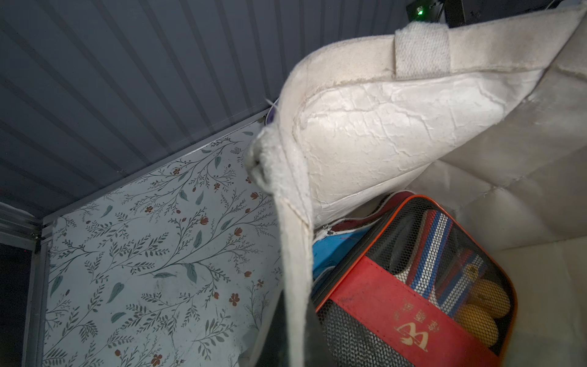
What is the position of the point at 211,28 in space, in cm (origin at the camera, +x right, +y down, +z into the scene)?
(-15.0, -26.6, 37.8)

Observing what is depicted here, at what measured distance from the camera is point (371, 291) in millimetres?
198

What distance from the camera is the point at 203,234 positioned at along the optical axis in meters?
0.390

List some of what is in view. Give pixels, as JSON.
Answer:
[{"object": "blue case", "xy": [336, 247]}, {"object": "red-banded mesh pack", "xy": [397, 301]}]

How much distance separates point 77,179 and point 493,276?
0.731m

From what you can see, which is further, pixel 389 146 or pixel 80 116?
pixel 80 116

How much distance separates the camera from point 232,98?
0.495m

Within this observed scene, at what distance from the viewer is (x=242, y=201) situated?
1.368 ft

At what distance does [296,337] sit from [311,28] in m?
0.554

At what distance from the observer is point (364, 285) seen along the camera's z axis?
0.200 metres

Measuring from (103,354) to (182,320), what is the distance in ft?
0.397

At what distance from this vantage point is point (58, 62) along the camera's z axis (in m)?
0.315

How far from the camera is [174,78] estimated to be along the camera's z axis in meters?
0.405

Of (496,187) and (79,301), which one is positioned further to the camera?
(79,301)

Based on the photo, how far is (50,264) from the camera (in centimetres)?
38.5

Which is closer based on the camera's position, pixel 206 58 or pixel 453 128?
pixel 453 128

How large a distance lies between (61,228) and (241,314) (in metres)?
0.421

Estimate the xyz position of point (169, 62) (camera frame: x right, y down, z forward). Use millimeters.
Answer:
(-230, -211, 383)
